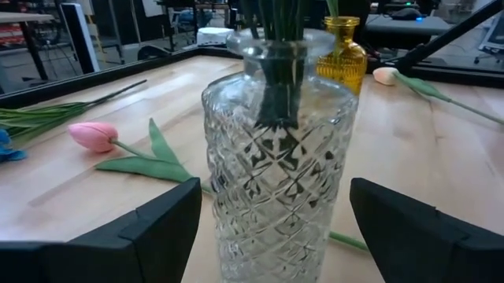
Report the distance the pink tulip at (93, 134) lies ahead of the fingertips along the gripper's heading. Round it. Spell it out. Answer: fifteen centimetres
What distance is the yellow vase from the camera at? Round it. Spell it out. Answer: twenty-five centimetres
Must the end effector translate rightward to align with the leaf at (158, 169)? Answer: no
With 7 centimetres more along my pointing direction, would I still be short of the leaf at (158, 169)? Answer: yes
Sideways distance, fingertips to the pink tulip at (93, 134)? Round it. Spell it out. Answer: seventeen centimetres to the left
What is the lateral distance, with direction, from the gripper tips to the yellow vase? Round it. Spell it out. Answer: eight centimetres to the right
